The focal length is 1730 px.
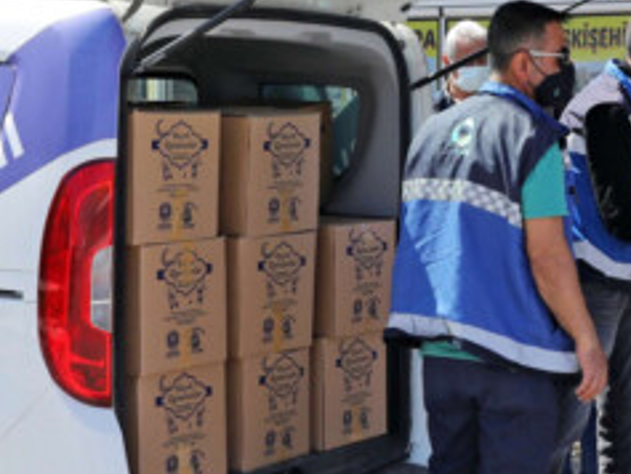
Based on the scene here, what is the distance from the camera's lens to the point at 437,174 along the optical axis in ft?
14.9

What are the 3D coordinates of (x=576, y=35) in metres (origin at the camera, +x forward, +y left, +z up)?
(9.12, -1.38, 1.07)

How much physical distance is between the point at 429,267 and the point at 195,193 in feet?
2.32

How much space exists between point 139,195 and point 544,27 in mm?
1174

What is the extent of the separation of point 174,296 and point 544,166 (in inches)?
42.2

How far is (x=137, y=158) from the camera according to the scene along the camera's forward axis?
15.0 feet

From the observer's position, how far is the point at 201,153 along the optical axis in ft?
15.7

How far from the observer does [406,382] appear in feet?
18.3

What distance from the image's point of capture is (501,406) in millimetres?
4460

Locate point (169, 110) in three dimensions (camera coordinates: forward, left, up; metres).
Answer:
(4.75, 0.40, 0.35)

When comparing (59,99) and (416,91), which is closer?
(59,99)

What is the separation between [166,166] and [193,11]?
1.49 feet

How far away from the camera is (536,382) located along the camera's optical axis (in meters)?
4.47

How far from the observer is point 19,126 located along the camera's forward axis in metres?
4.43

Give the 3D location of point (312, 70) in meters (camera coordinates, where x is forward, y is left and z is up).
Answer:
(5.58, 0.01, 0.54)

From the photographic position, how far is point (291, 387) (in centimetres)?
519

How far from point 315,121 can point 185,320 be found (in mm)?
837

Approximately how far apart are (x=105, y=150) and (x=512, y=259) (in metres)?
1.08

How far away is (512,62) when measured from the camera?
4600 millimetres

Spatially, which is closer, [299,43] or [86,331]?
[86,331]
